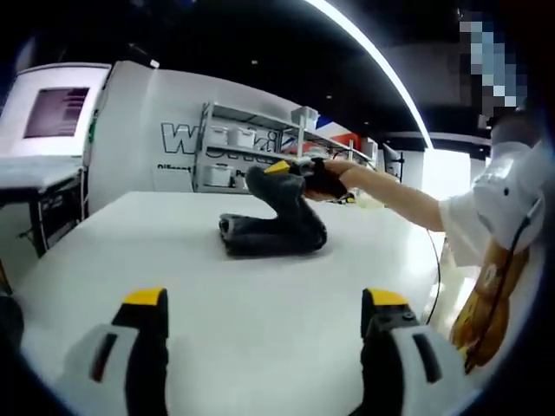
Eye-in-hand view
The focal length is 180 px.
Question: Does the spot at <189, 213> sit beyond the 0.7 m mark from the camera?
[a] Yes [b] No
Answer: [b]

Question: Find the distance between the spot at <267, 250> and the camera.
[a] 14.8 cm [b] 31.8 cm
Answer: [b]

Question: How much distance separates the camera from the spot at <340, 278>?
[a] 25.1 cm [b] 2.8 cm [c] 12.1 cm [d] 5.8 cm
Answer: [a]

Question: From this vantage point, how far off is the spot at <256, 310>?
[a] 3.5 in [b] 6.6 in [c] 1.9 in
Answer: [b]

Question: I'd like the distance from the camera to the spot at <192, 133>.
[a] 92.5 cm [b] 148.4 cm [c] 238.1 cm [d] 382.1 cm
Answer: [c]

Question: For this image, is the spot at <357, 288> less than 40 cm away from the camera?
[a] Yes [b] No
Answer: [a]

